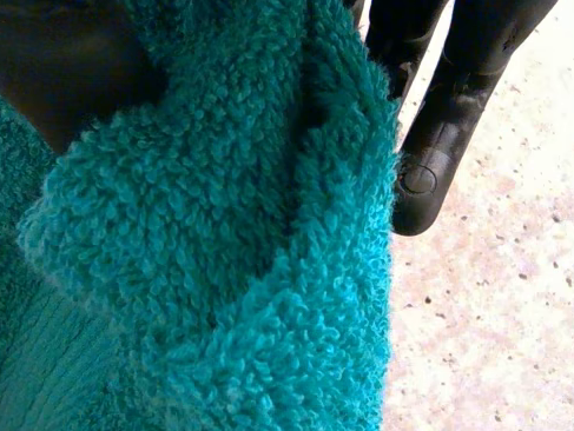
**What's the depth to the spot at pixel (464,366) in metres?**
0.469 m

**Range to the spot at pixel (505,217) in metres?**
0.492 m

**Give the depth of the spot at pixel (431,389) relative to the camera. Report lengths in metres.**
0.460 m

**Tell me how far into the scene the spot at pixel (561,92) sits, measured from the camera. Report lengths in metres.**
0.518 m

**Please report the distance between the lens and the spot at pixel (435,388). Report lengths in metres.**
0.461 m

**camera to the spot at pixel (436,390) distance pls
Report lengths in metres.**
0.461 m

